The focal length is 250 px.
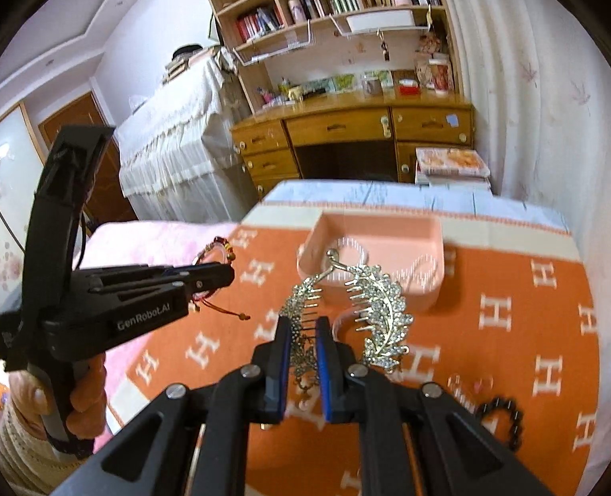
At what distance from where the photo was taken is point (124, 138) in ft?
5.511

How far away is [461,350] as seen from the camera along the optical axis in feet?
0.672

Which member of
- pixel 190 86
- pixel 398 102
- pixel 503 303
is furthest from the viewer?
pixel 190 86

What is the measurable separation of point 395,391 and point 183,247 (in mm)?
835

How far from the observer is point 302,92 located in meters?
1.280

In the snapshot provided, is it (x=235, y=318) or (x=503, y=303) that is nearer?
(x=503, y=303)

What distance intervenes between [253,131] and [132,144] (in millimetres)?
1373

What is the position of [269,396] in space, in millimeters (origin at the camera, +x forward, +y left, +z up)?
(68, 12, -48)

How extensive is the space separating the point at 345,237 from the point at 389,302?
0.273m

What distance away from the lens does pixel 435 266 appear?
0.951 feet

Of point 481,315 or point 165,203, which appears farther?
point 165,203

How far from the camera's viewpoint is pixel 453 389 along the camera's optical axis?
178mm

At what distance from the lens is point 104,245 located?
1.127 metres

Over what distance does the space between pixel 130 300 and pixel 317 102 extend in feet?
4.198

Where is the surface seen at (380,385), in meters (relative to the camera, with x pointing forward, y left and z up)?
(0.068, -0.025, -0.045)

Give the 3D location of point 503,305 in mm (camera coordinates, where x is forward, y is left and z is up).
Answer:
(218, -242, -67)

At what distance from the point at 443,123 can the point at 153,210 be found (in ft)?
7.133

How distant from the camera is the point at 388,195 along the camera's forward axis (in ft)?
1.457

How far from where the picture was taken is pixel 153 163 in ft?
4.844

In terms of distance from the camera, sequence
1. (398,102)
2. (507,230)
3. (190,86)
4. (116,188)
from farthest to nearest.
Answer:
(116,188) → (190,86) → (398,102) → (507,230)

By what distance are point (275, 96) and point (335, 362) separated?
1.643 metres

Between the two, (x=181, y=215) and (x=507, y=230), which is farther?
(x=181, y=215)

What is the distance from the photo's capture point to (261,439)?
0.193 metres
